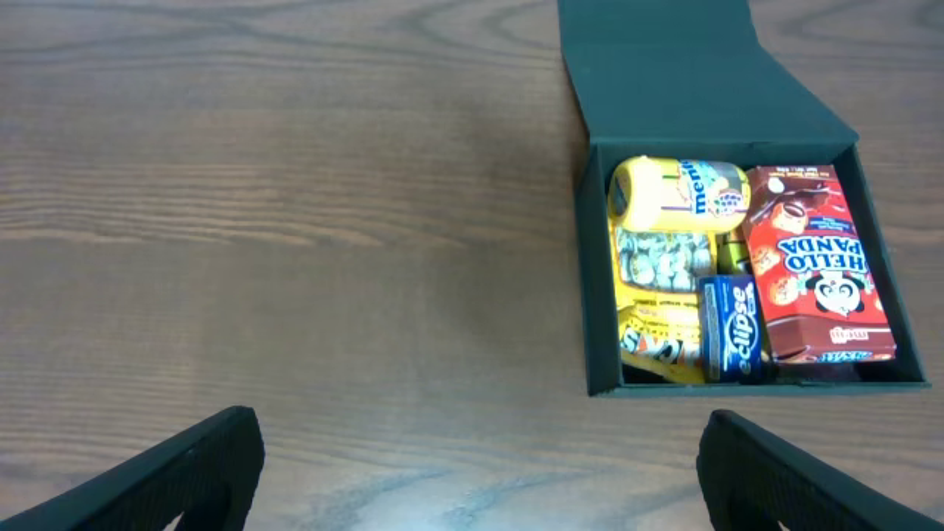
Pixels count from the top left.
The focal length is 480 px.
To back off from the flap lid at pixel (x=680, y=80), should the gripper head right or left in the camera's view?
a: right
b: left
b
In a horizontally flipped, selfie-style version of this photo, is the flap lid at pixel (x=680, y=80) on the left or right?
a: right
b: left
b
